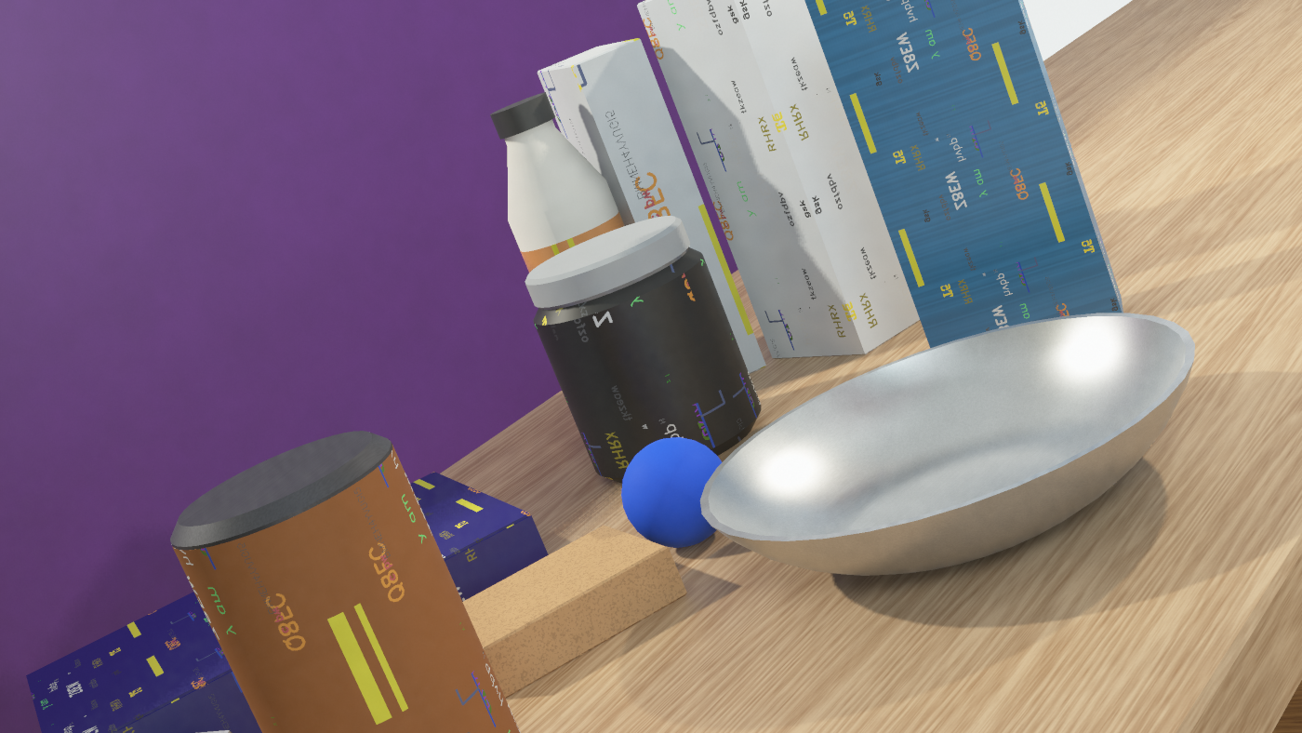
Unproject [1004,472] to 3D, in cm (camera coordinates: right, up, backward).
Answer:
(12.5, -3.7, -60.6)

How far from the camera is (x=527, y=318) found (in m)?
1.353

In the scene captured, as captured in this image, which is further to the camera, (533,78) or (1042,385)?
(533,78)

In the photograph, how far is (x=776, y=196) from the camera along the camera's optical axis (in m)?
0.830

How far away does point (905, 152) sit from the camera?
725 millimetres

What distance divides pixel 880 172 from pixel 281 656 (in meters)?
0.373

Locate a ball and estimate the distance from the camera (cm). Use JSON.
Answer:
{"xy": [669, 491], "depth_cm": 64.7}

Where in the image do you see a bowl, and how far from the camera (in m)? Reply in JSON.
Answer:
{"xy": [954, 446], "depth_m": 0.642}

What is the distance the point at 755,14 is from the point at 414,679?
16.97 inches

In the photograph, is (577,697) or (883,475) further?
(883,475)

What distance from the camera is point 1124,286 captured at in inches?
30.58

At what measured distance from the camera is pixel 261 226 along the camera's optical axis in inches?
46.33

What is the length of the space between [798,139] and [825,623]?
0.321m

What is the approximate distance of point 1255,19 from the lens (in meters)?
1.297

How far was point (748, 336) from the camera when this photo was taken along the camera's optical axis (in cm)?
87.7

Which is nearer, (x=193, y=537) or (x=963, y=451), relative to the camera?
(x=193, y=537)

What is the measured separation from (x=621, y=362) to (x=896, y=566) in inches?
9.56

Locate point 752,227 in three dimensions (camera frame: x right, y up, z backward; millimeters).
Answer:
(51, 69, -854)

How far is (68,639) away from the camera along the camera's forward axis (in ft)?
3.386
